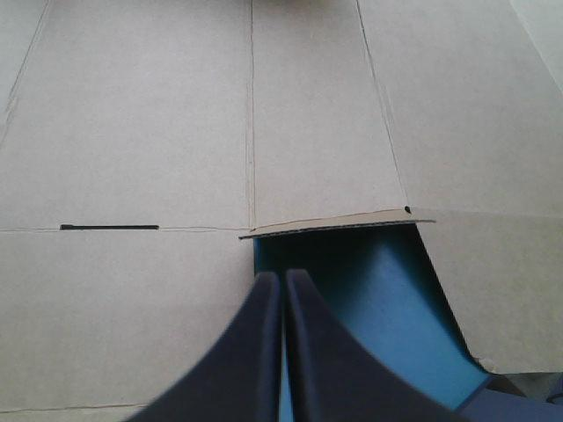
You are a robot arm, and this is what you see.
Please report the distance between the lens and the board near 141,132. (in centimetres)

31.5

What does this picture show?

It shows a creased, greyish-beige sheet that looks like cardboard, with a raised flap over a dark blue surface and blurry dark gripper fingers at the bottom.

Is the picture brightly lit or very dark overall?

Fairly bright overall

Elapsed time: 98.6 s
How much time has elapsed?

98.6 s

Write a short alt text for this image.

A gripper reaches toward an opening in a creased cardboard sheet.

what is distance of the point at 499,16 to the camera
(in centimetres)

44.5

